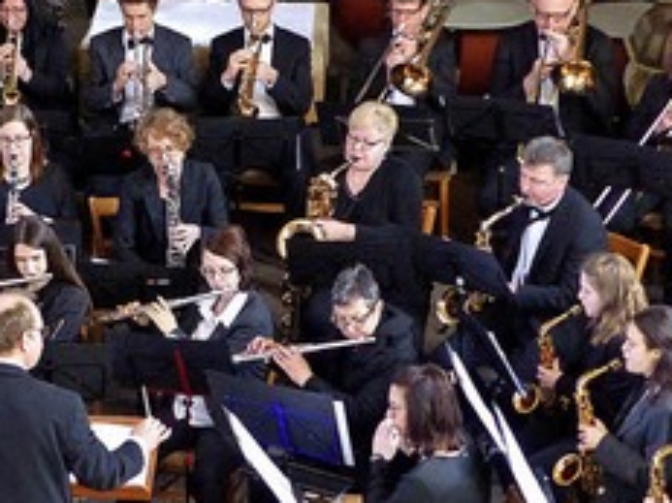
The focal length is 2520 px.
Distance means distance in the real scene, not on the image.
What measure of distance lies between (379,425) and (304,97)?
357 centimetres

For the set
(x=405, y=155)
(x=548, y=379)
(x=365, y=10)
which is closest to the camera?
(x=548, y=379)

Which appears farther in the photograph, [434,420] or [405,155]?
[405,155]

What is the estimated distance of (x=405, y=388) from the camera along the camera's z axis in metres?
7.81

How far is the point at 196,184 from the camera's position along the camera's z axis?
10147mm

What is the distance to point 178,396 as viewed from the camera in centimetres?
892

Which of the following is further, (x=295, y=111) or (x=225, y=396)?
(x=295, y=111)

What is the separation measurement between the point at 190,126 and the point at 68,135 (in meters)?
1.03

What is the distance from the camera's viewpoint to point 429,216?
1115 cm

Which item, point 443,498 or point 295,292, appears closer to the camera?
point 443,498

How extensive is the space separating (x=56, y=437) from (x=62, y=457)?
0.09m

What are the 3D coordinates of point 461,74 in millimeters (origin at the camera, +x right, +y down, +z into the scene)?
(639, -908, 12946)

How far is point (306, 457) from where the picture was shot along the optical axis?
8.29 meters

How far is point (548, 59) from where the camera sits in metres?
11.4

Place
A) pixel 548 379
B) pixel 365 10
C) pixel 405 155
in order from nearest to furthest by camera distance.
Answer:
1. pixel 548 379
2. pixel 405 155
3. pixel 365 10

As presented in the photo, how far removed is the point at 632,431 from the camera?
8260 mm

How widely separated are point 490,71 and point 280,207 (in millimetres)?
1769

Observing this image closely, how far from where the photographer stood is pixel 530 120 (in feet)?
34.9

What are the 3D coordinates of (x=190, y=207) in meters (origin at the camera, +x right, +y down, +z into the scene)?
(-0.59, -0.18, 10.15)

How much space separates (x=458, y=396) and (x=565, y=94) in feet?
10.6

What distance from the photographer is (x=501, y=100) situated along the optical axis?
10815 millimetres

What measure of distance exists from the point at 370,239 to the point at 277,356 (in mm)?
722

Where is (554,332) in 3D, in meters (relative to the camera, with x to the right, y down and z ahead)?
(0.80, 0.30, 9.34)
